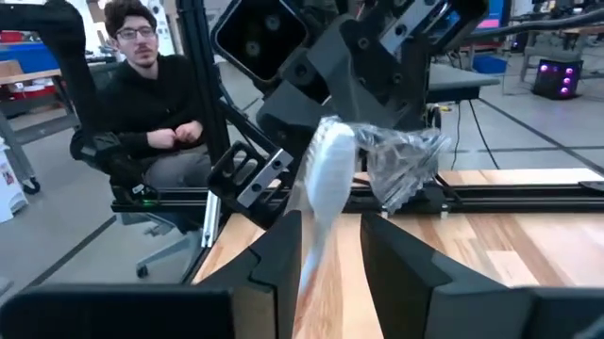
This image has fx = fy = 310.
how far left right up down to get on the white toothbrush at (325, 179)
=> left 3 millimetres, up 16 millimetres
depth from camera for the white toothbrush at (325, 179)
Options: 105 millimetres | 24 millimetres | 50 millimetres
=> 105 millimetres
